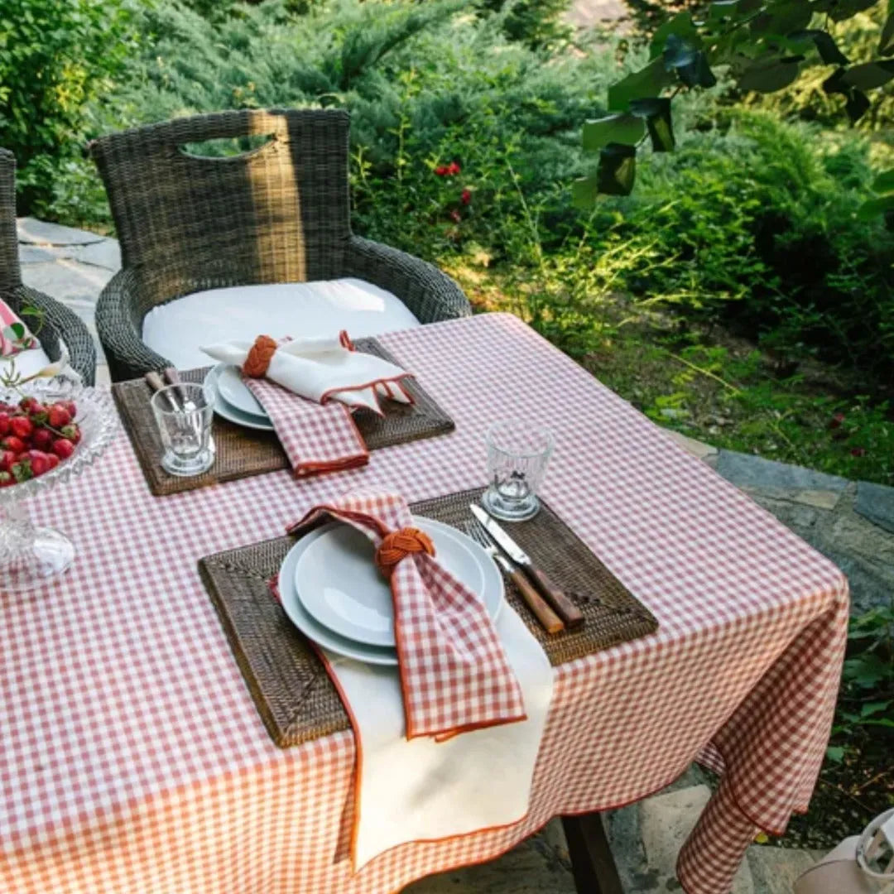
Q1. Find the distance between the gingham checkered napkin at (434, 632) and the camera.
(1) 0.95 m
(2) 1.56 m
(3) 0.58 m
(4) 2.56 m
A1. 2

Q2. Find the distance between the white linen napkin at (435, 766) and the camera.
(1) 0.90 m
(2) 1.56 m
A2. 2

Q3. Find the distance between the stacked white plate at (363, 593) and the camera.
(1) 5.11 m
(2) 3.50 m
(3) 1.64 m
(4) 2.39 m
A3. 3

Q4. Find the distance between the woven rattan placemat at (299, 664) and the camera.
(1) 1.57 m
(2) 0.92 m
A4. 1

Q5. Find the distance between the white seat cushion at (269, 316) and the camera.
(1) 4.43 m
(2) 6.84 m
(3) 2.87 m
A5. 3

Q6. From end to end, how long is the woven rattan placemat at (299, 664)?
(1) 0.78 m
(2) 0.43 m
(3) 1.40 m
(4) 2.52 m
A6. 2

